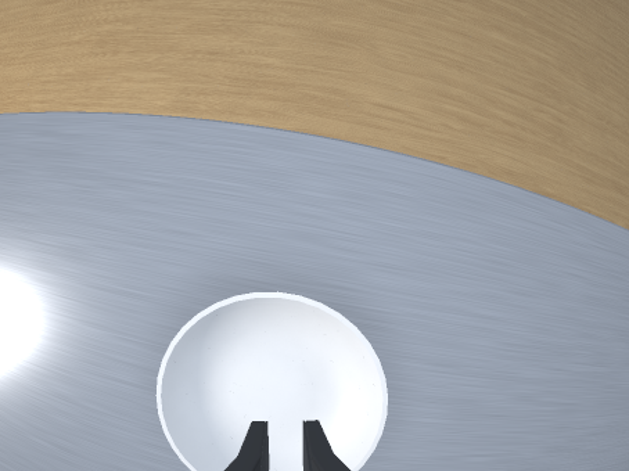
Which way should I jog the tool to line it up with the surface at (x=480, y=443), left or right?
right

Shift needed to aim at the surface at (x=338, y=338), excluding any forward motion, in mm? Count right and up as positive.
(+32, +20)

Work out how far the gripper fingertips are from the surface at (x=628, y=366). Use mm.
327

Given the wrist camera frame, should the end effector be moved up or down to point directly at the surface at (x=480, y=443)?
down

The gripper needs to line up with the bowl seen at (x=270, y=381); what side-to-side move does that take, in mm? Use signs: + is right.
-8

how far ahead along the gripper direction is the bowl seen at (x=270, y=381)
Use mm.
104

